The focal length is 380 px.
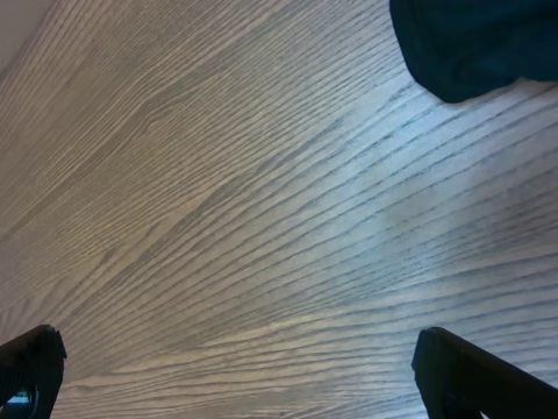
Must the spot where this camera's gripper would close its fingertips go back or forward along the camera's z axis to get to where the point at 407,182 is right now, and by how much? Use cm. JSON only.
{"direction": "forward", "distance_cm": 16.0}

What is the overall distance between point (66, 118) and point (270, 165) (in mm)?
245

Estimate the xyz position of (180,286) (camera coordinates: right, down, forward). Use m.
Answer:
(-0.092, 0.072, 0.345)

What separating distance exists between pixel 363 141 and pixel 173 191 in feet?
0.559

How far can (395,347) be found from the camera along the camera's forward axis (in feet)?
0.891

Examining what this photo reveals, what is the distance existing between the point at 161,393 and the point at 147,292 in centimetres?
10.8

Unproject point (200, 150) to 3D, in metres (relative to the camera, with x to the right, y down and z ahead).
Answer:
(-0.067, -0.050, 0.317)

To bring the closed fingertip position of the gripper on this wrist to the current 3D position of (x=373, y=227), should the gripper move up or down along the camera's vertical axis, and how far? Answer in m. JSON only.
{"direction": "up", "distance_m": 0.022}

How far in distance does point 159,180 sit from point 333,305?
186 mm

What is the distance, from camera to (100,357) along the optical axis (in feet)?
1.343

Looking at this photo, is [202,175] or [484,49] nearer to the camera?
[484,49]

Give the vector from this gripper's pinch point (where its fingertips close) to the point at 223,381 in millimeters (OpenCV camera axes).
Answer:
(-40, 122, 245)

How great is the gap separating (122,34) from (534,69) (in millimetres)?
316

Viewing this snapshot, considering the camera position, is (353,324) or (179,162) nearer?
(353,324)

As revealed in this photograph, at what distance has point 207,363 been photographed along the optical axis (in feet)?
1.129

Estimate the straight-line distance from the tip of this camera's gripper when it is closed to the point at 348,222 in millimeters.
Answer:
190

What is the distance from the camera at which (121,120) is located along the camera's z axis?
34.8 cm

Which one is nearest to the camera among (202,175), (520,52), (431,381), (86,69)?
(431,381)

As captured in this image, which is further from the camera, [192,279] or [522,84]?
[192,279]

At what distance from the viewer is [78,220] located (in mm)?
394

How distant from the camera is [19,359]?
0.071m

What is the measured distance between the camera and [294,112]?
27.9cm

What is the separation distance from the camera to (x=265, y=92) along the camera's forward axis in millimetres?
285

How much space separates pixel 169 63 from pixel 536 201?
28.4 centimetres

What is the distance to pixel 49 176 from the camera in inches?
15.94

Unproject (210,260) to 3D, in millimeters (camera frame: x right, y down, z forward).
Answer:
(-60, 44, 327)

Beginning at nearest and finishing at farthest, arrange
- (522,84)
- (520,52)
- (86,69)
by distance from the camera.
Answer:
(520,52) < (522,84) < (86,69)
